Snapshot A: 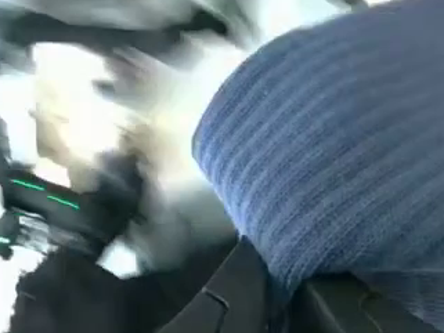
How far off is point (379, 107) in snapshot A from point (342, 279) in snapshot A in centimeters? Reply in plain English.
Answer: Point (342, 279) in snapshot A and point (379, 107) in snapshot A sit about 4.0cm from each other.
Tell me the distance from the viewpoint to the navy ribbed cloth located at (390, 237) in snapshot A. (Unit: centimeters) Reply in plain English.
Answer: The picture puts the navy ribbed cloth located at (390, 237) in snapshot A at a depth of 8.4cm.
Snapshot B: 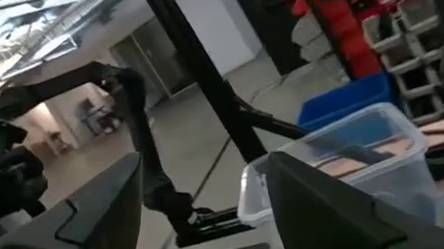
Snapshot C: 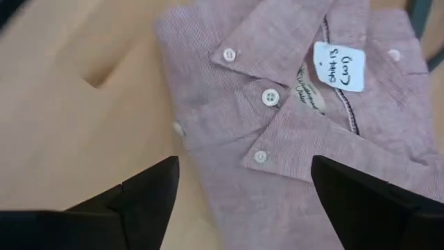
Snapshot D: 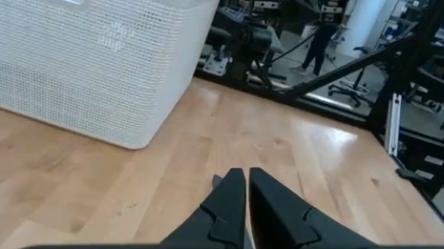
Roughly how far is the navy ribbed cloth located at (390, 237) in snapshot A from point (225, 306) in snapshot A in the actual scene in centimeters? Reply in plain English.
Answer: The estimated distance from point (225, 306) in snapshot A to the navy ribbed cloth located at (390, 237) in snapshot A is 3.6cm.
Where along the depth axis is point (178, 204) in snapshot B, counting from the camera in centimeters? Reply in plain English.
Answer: Seen from the camera, point (178, 204) in snapshot B lies at a depth of 83.1cm.
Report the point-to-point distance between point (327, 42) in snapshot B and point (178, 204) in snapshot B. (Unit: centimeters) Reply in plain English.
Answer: The 3D distance between point (327, 42) in snapshot B and point (178, 204) in snapshot B comes to 221.6cm.
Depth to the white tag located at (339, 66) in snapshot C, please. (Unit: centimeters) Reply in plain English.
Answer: The depth of the white tag located at (339, 66) in snapshot C is 17.9cm.
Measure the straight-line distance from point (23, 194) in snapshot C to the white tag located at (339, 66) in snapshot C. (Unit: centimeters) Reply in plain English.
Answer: Measured point to point, point (23, 194) in snapshot C and the white tag located at (339, 66) in snapshot C are 28.5cm apart.
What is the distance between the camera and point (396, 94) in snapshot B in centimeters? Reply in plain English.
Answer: From the look of it, point (396, 94) in snapshot B is 233.6cm from the camera.
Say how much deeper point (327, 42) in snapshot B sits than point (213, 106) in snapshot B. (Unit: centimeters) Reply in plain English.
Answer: With point (213, 106) in snapshot B set to zero depth, point (327, 42) in snapshot B sits at 205.3cm.
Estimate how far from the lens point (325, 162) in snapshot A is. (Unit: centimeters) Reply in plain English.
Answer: In camera coordinates, point (325, 162) in snapshot A has a depth of 9.1cm.
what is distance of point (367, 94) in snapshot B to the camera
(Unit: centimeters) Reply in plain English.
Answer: Point (367, 94) in snapshot B has a depth from the camera of 245.8cm.
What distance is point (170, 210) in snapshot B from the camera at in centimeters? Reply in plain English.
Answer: Relative to the camera, point (170, 210) in snapshot B sits at a depth of 82.4cm.
